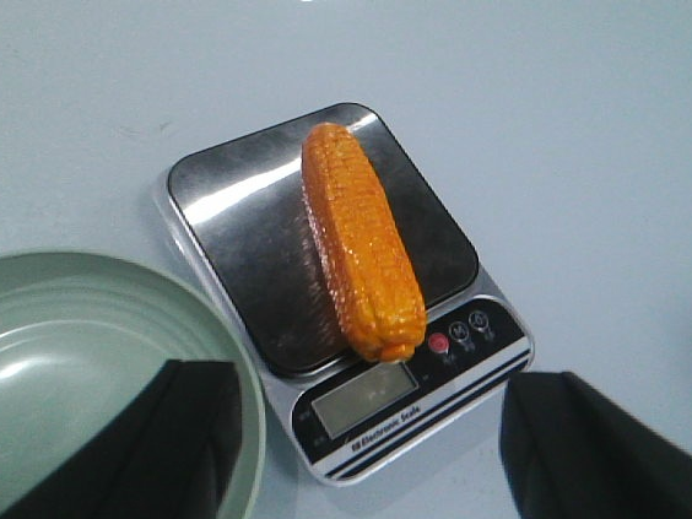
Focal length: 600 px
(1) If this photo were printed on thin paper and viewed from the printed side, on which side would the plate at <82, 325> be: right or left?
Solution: left
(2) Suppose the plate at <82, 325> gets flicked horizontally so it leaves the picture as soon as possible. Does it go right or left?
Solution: left
